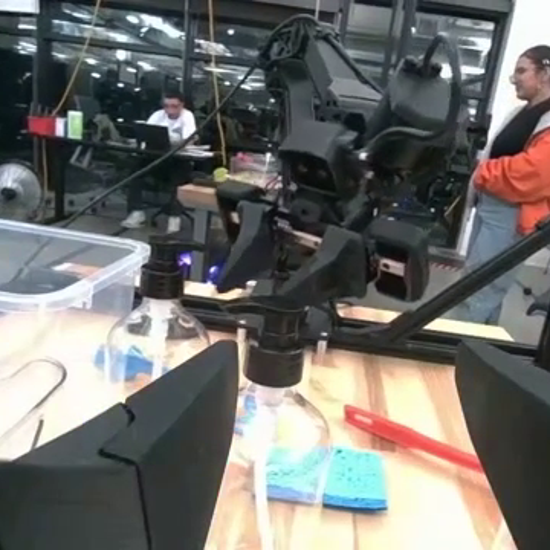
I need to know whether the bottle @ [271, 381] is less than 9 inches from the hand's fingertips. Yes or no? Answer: Yes
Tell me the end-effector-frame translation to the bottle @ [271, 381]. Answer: Left 1.1 inches, then down 2.8 inches, then forward 4.3 inches
